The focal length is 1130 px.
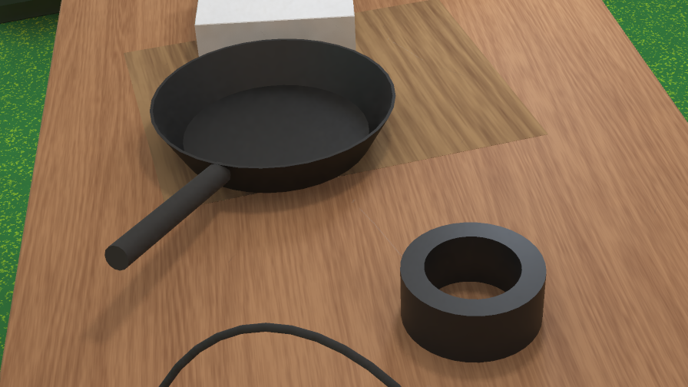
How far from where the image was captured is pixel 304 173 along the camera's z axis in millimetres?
1023

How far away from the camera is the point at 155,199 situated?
1049 millimetres

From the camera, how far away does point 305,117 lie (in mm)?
1145

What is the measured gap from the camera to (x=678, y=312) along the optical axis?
35.26 inches

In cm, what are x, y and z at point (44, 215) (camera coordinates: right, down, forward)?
(-27.6, 2.0, 103.7)

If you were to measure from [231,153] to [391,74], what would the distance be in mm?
219

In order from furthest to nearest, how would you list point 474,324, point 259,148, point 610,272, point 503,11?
point 503,11 → point 259,148 → point 610,272 → point 474,324

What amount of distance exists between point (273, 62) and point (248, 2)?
10.7 cm

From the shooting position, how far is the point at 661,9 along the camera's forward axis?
271.6 centimetres

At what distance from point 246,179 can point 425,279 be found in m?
0.233

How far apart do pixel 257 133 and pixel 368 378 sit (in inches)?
13.90

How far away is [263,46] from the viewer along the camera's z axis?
3.918 ft

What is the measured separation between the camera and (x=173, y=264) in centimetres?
97.1

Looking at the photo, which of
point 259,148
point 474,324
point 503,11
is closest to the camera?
point 474,324

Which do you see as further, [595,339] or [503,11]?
[503,11]

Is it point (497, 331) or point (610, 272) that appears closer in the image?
point (497, 331)

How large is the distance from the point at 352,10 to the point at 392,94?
182 mm

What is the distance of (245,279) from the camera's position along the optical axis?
952mm

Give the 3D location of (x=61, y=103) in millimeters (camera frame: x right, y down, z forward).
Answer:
(-300, -96, 1196)

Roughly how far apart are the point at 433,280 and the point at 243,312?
0.517 feet

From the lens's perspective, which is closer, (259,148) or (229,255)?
(229,255)

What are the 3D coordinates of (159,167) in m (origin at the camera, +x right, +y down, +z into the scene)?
(-0.179, -0.025, 1.091)

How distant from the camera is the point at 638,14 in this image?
2.699 metres
